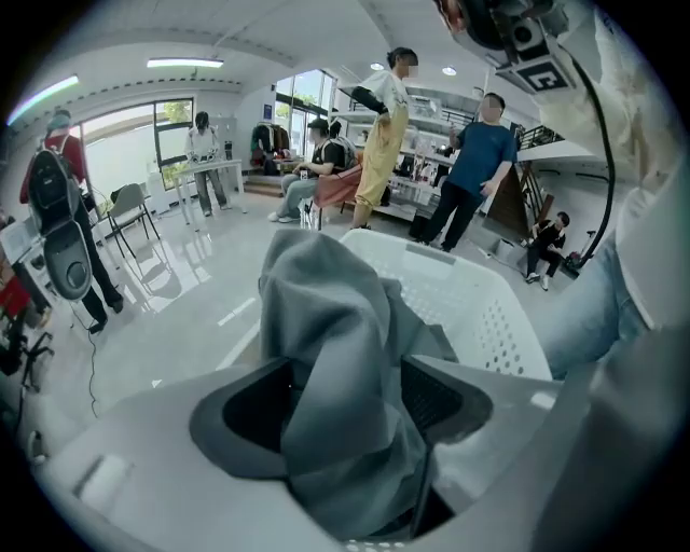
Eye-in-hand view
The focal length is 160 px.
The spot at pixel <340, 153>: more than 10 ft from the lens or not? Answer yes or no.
no
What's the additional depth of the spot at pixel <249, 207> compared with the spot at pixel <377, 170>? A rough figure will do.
4 ft
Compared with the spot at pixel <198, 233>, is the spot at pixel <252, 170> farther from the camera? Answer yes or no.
yes
